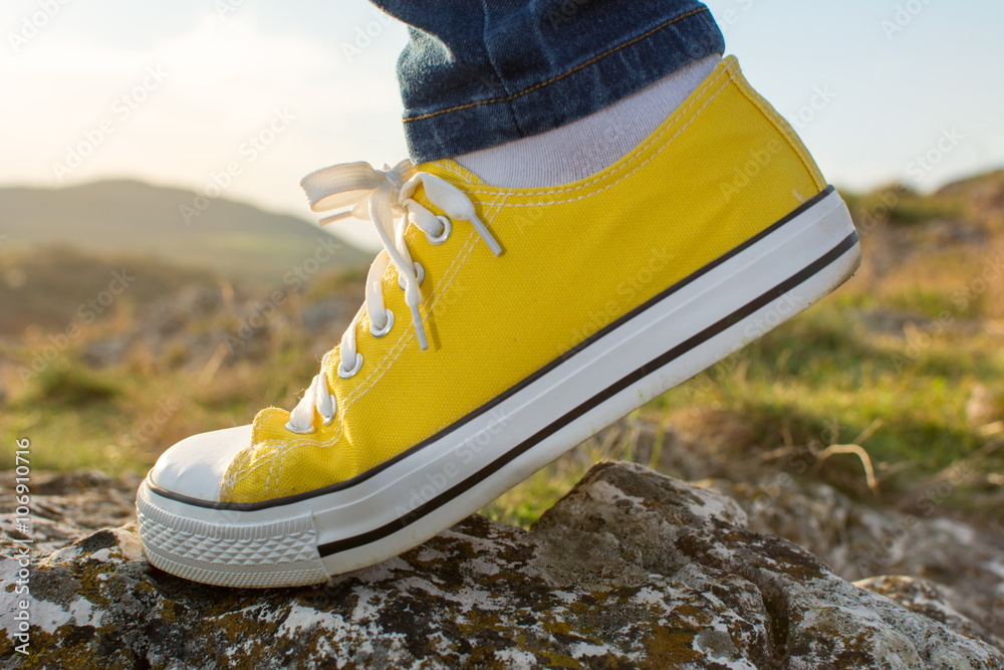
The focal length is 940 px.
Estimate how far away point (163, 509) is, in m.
0.307
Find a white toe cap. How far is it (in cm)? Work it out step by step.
Pixel: (200, 462)
Edges: (158, 487), (250, 433)
Size in pixels = √((250 - 158)² + (487 - 433)²) = 107 px
True size ≈ 3.7 cm
Depth = focal length · true size / size in pixels = 940 · 3.7 / 107 = 32.5 cm
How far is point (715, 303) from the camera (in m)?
0.312
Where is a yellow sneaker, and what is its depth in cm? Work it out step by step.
Pixel: (503, 339)
Edges: (152, 554), (804, 153)
Size in pixels = √((804 - 152)² + (554 - 153)²) = 765 px
True size ≈ 25.5 cm
Depth = focal length · true size / size in pixels = 940 · 25.5 / 765 = 31.3 cm
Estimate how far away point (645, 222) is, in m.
0.316
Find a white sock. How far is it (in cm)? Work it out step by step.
Pixel: (586, 136)
Edges: (486, 182), (721, 57)
Size in pixels = √((721 - 486)² + (182 - 57)²) = 266 px
True size ≈ 8.8 cm
Depth = focal length · true size / size in pixels = 940 · 8.8 / 266 = 31.1 cm
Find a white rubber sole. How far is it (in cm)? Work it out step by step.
Pixel: (508, 420)
Edges: (182, 576), (859, 249)
Size in pixels = √((859 - 182)² + (576 - 249)²) = 752 px
True size ≈ 24.8 cm
Depth = focal length · true size / size in pixels = 940 · 24.8 / 752 = 31.0 cm
